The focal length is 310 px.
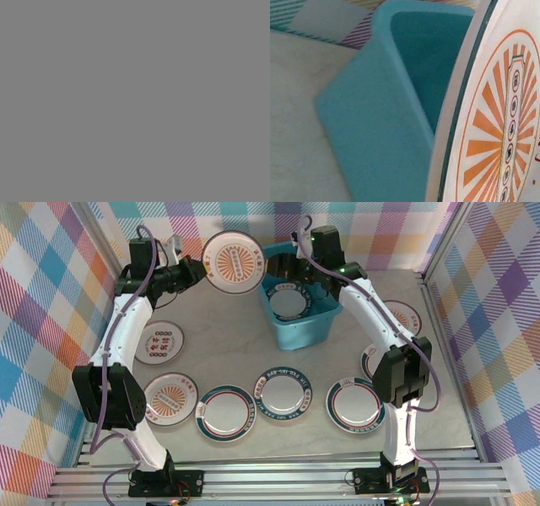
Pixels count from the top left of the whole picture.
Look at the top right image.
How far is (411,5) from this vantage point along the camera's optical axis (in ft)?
1.073

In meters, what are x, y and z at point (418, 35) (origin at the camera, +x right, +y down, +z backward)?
(0.017, -0.086, -0.403)

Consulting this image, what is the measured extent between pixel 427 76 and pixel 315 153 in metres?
0.219

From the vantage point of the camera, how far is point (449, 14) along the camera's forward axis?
0.379 m

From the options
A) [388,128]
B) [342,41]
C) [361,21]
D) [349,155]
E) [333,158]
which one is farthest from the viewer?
[342,41]

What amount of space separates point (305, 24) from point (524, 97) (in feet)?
1.222

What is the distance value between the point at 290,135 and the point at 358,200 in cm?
11.5

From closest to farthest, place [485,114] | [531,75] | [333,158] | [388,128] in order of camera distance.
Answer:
[485,114] < [531,75] < [388,128] < [333,158]

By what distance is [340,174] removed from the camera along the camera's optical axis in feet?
1.334

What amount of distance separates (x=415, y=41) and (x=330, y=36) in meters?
0.146

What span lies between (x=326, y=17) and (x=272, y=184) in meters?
0.237

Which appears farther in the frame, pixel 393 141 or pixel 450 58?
pixel 450 58

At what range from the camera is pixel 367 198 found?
367 millimetres

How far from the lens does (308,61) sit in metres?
0.442

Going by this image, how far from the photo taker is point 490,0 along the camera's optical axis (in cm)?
8.4

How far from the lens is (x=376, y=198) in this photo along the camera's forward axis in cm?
35.4

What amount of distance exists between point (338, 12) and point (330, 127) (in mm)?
164

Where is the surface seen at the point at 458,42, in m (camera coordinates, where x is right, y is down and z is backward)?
(0.079, -0.087, -0.457)

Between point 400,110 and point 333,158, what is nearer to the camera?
point 400,110

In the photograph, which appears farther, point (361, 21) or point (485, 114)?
point (361, 21)

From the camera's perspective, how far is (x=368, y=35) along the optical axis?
50.5 cm

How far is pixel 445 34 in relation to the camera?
43.7 cm

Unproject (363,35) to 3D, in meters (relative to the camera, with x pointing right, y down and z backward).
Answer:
(-0.065, -0.104, -0.503)
